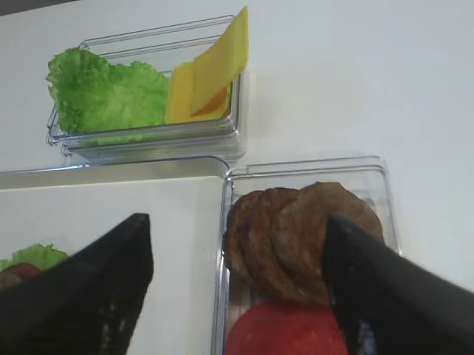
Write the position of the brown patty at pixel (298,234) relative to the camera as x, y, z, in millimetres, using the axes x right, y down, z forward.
[43, 50, 262]
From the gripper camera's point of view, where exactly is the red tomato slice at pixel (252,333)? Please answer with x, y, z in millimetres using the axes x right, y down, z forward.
[10, 121, 263]
